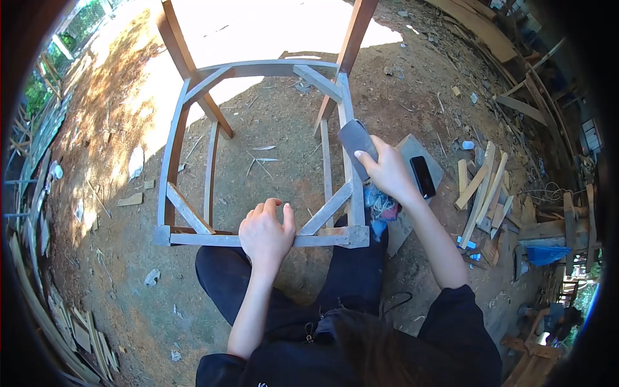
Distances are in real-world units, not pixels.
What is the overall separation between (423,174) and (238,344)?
0.819 meters

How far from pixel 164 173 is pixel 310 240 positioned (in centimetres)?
30.6

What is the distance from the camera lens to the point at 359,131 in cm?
31.3

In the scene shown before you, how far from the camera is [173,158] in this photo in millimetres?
324

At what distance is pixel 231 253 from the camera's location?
493mm

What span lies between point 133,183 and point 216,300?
748 mm

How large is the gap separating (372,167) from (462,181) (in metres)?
0.965

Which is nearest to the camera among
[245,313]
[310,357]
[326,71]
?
[310,357]

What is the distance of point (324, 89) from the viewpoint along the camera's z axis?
1.285 feet

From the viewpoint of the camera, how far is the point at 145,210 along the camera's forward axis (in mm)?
679

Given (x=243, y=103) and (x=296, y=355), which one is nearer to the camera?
(x=296, y=355)

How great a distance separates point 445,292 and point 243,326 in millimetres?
350

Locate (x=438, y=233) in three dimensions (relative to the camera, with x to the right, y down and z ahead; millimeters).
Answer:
(201, 55, 252)

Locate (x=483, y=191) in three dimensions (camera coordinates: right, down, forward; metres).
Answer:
(1.002, -0.038, 0.792)

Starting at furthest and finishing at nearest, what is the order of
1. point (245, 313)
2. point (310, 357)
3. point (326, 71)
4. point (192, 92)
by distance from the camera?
point (326, 71) > point (192, 92) > point (245, 313) > point (310, 357)

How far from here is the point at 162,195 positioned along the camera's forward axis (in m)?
0.299

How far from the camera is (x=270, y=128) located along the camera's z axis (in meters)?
0.802

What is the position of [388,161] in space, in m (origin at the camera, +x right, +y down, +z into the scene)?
(0.121, -0.054, 0.275)

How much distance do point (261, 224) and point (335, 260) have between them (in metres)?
0.287

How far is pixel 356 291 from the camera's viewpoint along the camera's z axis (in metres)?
0.443

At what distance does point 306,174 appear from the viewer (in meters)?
0.783

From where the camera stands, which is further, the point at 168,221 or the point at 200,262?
the point at 200,262

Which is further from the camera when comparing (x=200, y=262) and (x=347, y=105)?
(x=200, y=262)
